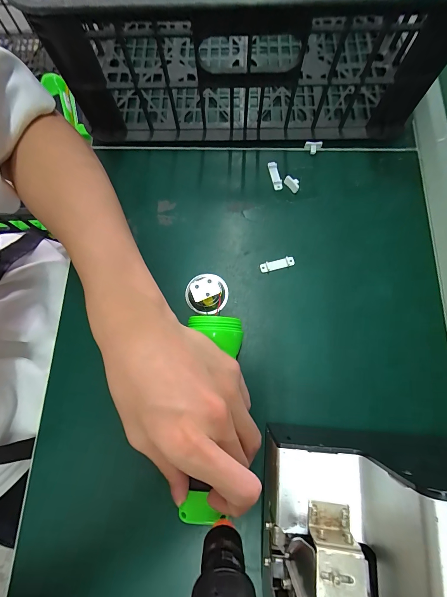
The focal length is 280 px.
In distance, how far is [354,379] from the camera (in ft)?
0.91

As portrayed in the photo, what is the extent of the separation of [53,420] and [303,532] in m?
0.23

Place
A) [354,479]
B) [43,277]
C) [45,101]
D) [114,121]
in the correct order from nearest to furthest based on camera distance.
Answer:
[354,479], [45,101], [114,121], [43,277]

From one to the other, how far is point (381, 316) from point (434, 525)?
0.21 m

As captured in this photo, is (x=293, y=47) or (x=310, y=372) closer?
(x=310, y=372)

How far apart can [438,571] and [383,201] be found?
31.3cm

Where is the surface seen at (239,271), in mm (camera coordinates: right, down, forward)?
(17, -29, 299)

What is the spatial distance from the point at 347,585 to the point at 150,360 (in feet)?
0.53

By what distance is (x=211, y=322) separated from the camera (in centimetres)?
23.4

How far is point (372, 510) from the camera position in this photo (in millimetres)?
171

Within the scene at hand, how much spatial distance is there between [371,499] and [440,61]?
36.7cm

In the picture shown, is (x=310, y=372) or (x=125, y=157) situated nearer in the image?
(x=310, y=372)

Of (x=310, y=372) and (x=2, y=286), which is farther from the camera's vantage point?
(x=2, y=286)

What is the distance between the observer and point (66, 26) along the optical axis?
0.772 feet

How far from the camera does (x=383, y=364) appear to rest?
0.917 ft

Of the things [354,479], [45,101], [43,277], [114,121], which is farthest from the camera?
[43,277]

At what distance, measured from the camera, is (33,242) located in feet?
1.29

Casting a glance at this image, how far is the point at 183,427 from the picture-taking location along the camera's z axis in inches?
6.78

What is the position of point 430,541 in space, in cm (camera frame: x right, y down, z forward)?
(8.7, 10.2, 11.7)

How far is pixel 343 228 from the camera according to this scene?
1.023 ft

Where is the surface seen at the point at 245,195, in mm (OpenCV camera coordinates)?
(25, -122, 330)

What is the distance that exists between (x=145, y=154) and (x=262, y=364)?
0.29 meters

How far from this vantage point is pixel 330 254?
30.6cm
